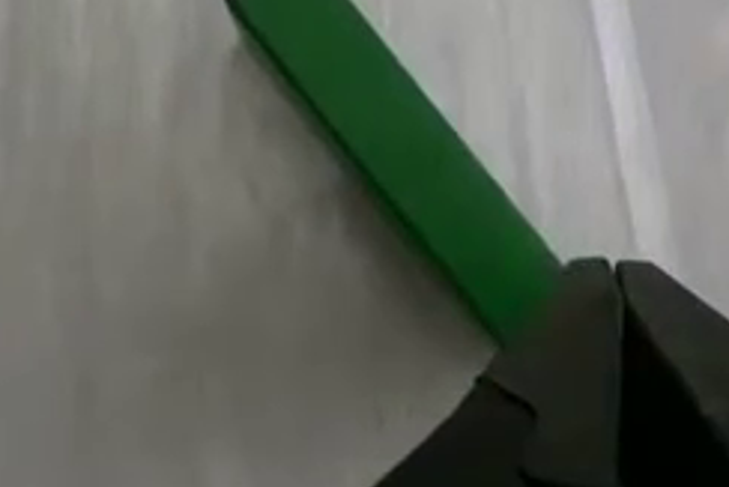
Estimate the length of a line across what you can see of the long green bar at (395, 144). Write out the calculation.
True size: about 1.5 cm
Edge pixels: (361, 172), (438, 111)
Size in pixels = sqrt((438 - 361)^2 + (172 - 111)^2) = 98 px
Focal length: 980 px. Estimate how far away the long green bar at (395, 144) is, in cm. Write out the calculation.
Distance = focal length * true size / size in pixels = 980 * 1.5 / 98 = 15.0 cm
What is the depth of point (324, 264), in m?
0.160
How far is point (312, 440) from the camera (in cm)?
15.6
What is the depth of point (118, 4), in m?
0.160
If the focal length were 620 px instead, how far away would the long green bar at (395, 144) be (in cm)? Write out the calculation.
Distance = focal length * true size / size in pixels = 620 * 1.5 / 98 = 9.5 cm
